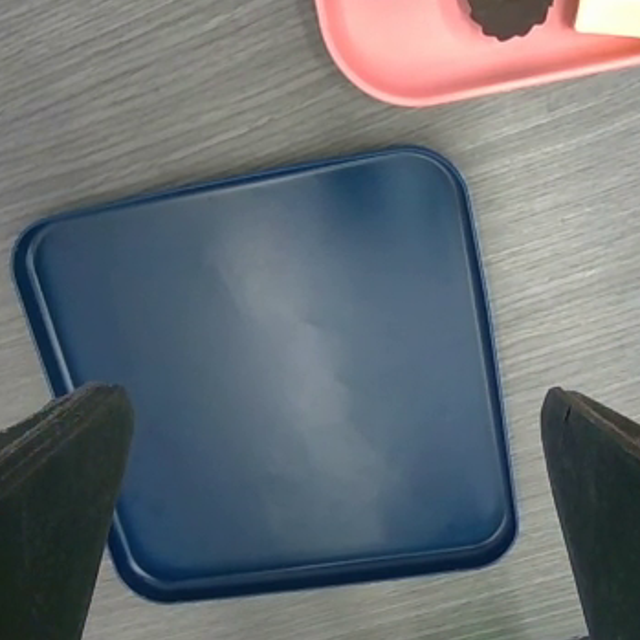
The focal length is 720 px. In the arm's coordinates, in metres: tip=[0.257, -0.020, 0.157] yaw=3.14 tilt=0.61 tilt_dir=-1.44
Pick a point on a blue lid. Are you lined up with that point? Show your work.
Blue lid: pixel (288, 320)
Where the gripper would land if lowered vertically: (371, 258)
Gap right in the picture ~ -0.034 m
Gap up in the picture ~ -0.027 m
Picture right, in the arm's axes = (cos(yaw), sin(yaw)) = (cos(3.14), sin(3.14)) = (-1.000, 0.002)
Picture up, in the arm's axes = (-sin(yaw), cos(yaw)) = (-0.002, -1.000)
Move = gap right * picture right + gap up * picture up = -0.034 * (-1.000, 0.002) + (-0.027) * (-0.002, -1.000) = (0.034, 0.027) m
Target = tip + move = (0.257, -0.020) + (0.034, 0.027) = (0.291, 0.007) m
Length of the move = sqrt(0.034**2 + 0.027**2) = 0.043 m
Lined up (within 0.02 m)? 0.043 >= 0.02, so no
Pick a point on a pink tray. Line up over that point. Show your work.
Pink tray: pixel (411, 48)
Where the gripper would land if lowered vertically: (371, 258)
Gap right in the picture ~ 0.014 m
Gap up in the picture ~ 0.078 m
Picture right, in the arm's axes = (cos(yaw), sin(yaw)) = (cos(3.14), sin(3.14)) = (-1.000, 0.002)
Picture up, in the arm's axes = (-sin(yaw), cos(yaw)) = (-0.002, -1.000)
Move = gap right * picture right + gap up * picture up = 0.014 * (-1.000, 0.002) + 0.078 * (-0.002, -1.000) = (-0.014, -0.078) m
Target = tip + move = (0.257, -0.020) + (-0.014, -0.078) = (0.243, -0.098) m
Length of the move = sqrt((-0.014)**2 + (-0.078)**2) = 0.079 m
Lined up already (within 0.02 m)? 0.079 >= 0.02, so no
